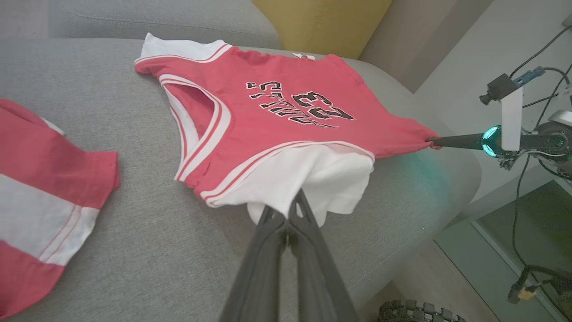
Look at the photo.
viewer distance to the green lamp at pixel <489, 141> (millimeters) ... 304
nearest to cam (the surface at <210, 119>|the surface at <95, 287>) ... surface at <95, 287>
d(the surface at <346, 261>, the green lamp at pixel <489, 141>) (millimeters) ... 275
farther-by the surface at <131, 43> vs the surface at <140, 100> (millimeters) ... 82
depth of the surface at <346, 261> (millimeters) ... 247
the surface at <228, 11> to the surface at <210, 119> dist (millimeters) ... 515
